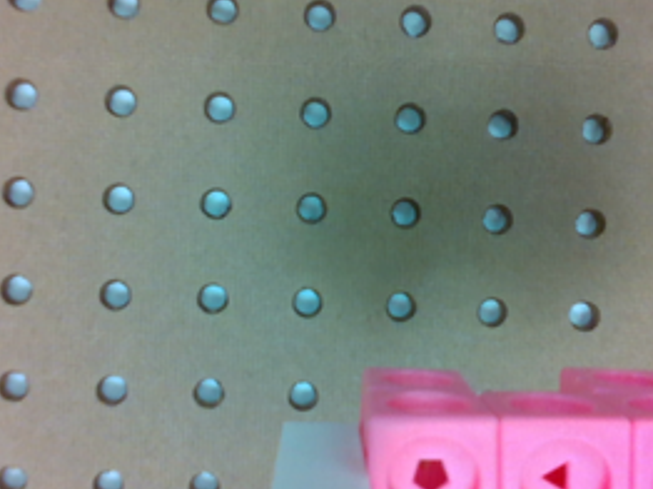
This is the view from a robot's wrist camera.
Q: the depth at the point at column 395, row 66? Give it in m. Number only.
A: 0.20
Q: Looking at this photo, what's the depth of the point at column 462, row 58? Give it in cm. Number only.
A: 20
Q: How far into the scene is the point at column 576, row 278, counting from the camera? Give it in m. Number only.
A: 0.21
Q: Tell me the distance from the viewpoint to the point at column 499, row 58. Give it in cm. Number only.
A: 20
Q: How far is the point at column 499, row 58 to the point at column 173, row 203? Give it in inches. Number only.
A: 4
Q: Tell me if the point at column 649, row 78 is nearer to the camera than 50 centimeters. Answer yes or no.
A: Yes
